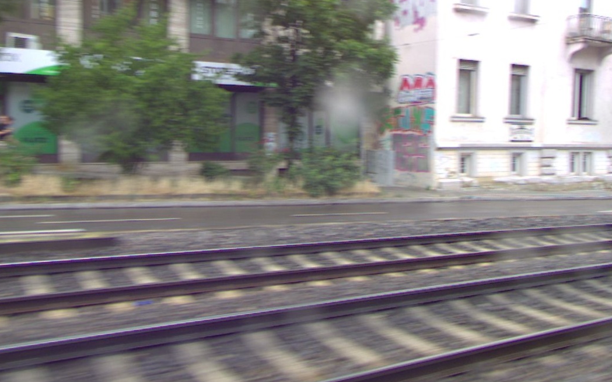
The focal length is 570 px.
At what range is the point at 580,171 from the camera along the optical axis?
2821cm

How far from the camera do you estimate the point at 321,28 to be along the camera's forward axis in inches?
697

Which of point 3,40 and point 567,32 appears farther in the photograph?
point 567,32

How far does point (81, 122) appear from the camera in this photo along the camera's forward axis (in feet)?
47.3

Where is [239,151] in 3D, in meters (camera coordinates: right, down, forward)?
(-2.70, -1.53, 22.79)

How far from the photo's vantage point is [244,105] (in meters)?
22.9

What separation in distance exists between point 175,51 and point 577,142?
2084cm

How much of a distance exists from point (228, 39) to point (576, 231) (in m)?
15.0

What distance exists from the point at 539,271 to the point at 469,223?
13.4 ft

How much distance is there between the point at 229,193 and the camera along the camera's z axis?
16.4 metres

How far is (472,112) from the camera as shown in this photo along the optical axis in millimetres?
24293

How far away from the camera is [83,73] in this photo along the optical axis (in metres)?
13.9

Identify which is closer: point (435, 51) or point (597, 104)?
point (435, 51)

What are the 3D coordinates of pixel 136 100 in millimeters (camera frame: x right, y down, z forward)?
(-4563, -2325, 14924)

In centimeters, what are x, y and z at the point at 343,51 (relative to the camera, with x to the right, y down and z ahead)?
(113, -419, 1794)

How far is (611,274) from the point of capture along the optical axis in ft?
26.0

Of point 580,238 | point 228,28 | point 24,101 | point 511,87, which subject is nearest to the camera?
point 580,238

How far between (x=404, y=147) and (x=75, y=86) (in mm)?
14417

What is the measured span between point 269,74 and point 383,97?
228 inches

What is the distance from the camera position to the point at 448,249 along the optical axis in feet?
29.9

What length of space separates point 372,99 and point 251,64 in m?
8.65

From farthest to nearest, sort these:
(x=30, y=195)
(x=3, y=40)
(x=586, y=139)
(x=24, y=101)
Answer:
(x=586, y=139)
(x=24, y=101)
(x=3, y=40)
(x=30, y=195)
